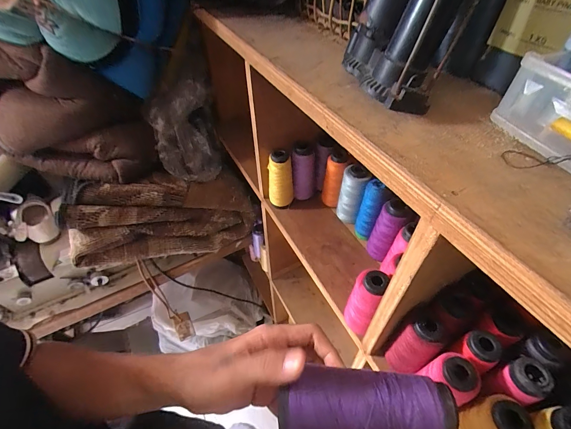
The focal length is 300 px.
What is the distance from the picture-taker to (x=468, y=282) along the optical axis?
0.353 meters

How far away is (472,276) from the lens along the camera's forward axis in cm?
35.4

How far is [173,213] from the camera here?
633 mm

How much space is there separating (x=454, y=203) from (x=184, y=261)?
0.747m

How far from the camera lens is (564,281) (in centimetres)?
15.5

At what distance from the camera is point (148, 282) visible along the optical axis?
2.590ft

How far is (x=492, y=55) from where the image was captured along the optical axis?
282 mm

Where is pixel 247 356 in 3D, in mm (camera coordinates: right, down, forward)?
(-28, 102, 214)

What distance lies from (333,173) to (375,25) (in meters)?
0.281

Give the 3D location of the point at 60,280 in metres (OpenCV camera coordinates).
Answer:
(-0.539, 0.158, 0.713)

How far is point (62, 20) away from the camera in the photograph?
0.446m

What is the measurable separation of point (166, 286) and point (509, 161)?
3.821 feet

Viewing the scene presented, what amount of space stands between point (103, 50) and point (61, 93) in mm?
126

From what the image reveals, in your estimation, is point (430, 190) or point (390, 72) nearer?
point (430, 190)

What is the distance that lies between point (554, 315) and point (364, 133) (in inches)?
6.62

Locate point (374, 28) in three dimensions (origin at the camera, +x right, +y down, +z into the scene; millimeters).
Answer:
(79, -165, 264)

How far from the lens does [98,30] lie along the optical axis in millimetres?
476

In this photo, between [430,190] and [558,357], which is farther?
[558,357]

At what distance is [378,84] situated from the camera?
0.840ft

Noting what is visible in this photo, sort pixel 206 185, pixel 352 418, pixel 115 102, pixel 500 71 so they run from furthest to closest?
pixel 206 185 > pixel 115 102 > pixel 500 71 > pixel 352 418

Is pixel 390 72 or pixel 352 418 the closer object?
pixel 352 418

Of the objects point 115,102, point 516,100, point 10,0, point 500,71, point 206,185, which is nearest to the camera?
point 516,100

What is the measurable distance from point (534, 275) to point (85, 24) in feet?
2.096
